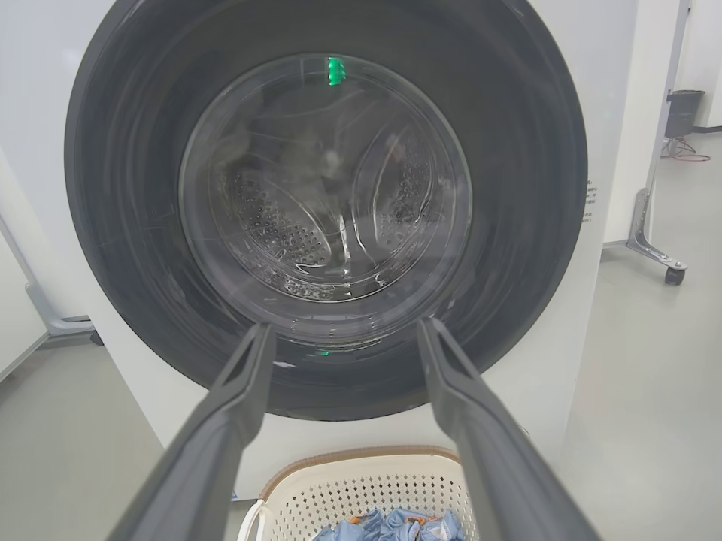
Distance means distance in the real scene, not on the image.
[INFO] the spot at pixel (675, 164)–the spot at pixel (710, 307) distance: 1.603 m.
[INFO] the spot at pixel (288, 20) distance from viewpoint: 0.297 m.
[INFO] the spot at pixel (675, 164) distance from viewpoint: 2.108 m.
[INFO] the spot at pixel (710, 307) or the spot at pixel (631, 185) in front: The spot at pixel (710, 307).
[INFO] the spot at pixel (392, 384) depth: 0.432 m.
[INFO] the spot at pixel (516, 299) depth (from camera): 0.396 m.
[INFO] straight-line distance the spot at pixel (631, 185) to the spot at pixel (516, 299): 0.955 m.
